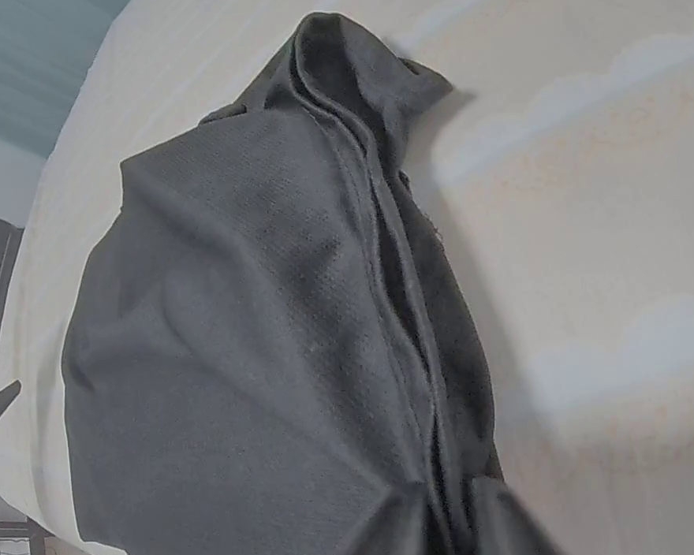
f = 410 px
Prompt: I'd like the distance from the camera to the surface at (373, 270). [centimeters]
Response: 11.7 centimeters.

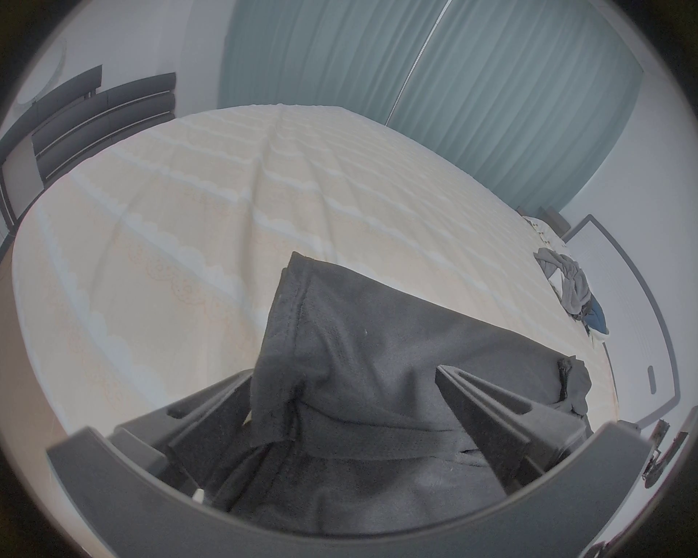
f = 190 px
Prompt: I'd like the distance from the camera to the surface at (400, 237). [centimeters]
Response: 21.1 centimeters.

